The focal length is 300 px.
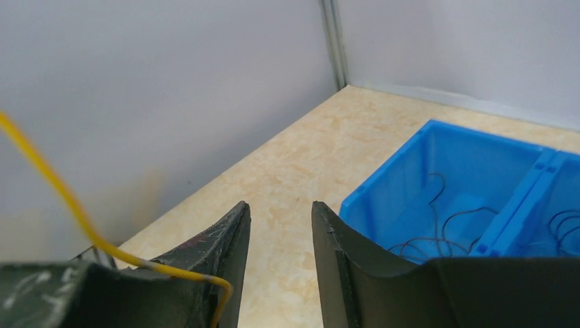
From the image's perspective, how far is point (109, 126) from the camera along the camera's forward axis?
0.54m

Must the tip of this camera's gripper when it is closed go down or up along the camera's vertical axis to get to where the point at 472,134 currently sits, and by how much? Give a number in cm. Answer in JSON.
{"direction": "up", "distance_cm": 6.2}

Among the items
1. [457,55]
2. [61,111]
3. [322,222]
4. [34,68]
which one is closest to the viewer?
[322,222]

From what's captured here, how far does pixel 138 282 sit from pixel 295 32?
76.8cm

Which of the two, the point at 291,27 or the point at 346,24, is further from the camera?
the point at 346,24

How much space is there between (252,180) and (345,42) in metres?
0.46

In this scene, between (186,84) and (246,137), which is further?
(246,137)

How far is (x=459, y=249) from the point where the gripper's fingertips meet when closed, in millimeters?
342

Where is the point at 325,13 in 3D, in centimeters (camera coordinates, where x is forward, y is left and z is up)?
(75.4, -9.2, 39.2)

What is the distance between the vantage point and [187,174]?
67.5 centimetres

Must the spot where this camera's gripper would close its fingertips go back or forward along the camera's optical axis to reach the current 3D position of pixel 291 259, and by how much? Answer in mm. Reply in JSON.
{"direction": "forward", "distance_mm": 302}

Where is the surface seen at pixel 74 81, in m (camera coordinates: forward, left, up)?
(0.489, 0.362, 0.141)

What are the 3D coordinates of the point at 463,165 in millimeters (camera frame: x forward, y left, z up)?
(427, -252, 2)

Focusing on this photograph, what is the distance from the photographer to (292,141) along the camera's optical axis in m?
0.70

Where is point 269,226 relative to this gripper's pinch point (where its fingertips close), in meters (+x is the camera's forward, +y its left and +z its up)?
(0.365, 0.031, -0.085)

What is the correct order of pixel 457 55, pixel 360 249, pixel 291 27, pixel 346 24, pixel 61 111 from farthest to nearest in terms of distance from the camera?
pixel 346 24, pixel 291 27, pixel 457 55, pixel 61 111, pixel 360 249

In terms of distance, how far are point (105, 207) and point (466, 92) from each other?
2.584ft

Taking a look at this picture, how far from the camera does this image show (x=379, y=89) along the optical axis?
77.7 cm

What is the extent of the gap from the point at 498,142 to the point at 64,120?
662mm

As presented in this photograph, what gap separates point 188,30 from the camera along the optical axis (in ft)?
1.88

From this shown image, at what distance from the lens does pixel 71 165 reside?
52.7 cm

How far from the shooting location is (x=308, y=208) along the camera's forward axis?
0.52 meters

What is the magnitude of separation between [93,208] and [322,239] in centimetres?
61.6

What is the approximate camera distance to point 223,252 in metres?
0.09

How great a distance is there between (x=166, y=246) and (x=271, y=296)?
242mm

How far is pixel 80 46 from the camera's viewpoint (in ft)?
1.57
